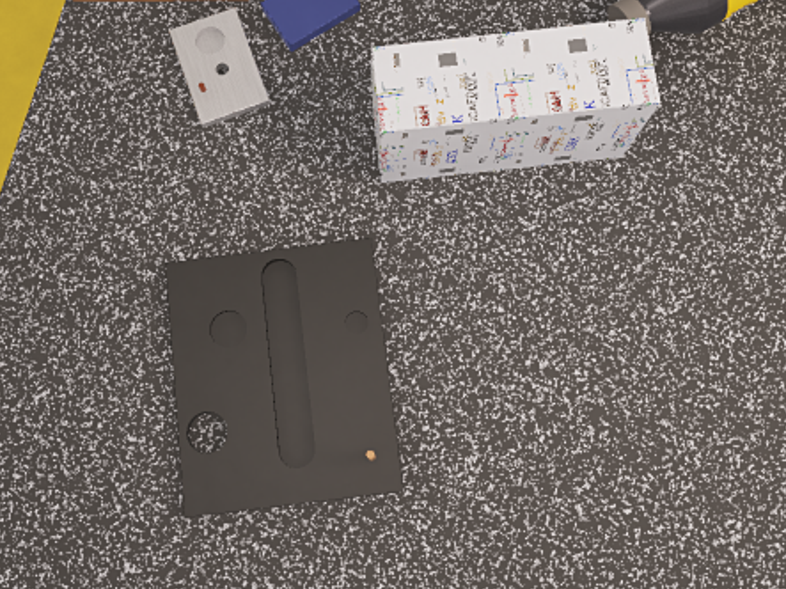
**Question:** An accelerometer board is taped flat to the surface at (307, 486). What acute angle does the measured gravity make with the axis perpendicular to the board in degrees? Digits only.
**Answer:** 0

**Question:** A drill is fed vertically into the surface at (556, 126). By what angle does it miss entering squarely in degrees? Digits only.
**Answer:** 90

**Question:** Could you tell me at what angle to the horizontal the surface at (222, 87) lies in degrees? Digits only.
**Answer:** 0

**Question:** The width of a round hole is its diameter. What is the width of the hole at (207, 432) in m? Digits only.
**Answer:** 0.026

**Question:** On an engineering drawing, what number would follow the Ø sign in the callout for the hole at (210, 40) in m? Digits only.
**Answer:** 0.021

